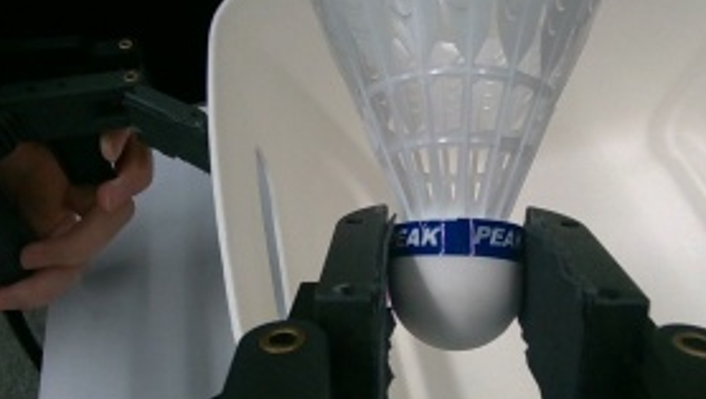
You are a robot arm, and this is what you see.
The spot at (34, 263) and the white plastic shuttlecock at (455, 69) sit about 0.230 metres from each other.
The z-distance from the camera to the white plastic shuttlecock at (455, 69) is 0.078 metres.
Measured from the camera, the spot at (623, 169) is 0.308 metres away.
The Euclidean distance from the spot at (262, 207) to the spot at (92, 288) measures 0.180 metres.
